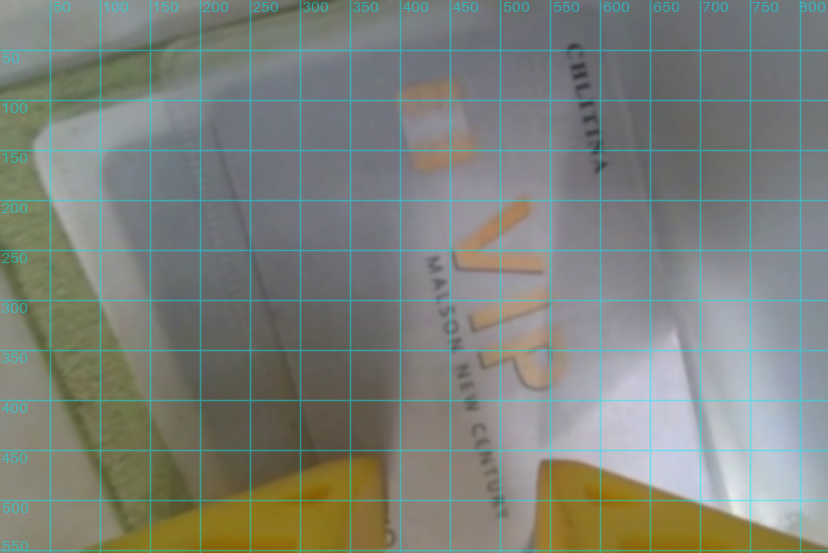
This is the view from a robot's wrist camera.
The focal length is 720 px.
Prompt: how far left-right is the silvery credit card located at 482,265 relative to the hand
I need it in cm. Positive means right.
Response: 0.3

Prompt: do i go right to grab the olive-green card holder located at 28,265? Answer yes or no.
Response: No

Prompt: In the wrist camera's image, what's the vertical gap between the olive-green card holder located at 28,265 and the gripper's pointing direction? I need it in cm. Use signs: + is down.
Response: -3.1

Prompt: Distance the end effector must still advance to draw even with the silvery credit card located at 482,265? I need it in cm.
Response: 1.7

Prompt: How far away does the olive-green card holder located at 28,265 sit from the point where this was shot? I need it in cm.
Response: 8.5

